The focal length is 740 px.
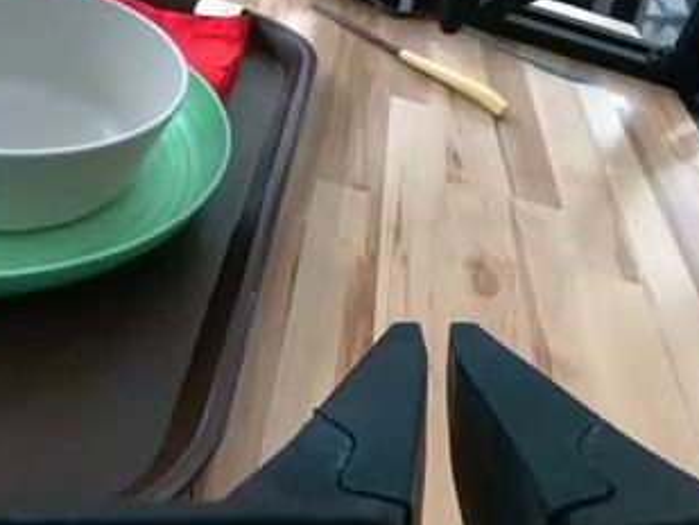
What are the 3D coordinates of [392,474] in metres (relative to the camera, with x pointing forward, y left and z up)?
(0.064, -0.004, -0.018)

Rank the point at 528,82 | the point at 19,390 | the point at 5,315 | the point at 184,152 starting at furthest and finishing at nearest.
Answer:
1. the point at 528,82
2. the point at 184,152
3. the point at 5,315
4. the point at 19,390

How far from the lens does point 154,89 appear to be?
0.38 meters

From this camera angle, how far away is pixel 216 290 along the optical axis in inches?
14.25

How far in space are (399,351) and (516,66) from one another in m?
0.67

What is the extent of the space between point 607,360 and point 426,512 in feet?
0.52

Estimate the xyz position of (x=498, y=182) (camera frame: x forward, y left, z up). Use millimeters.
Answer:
(525, -108, 58)

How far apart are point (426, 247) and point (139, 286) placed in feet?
0.57

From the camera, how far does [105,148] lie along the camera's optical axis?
1.007 feet

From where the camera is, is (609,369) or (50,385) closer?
(50,385)

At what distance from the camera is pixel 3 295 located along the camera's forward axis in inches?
11.69

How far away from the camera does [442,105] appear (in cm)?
59.6

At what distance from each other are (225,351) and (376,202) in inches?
7.14

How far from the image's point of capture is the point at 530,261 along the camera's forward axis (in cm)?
46.0

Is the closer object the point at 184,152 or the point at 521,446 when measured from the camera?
the point at 521,446

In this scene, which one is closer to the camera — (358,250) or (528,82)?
(358,250)

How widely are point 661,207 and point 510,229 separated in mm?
159

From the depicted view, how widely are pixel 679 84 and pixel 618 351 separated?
0.47m

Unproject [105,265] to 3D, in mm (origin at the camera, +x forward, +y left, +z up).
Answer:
(312, 102, -1)

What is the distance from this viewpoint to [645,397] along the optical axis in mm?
392

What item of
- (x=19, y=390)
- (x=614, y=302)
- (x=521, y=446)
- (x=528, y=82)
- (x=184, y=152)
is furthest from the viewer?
(x=528, y=82)

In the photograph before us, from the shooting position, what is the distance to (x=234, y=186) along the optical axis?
43.2 cm

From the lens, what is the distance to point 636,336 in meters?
0.43
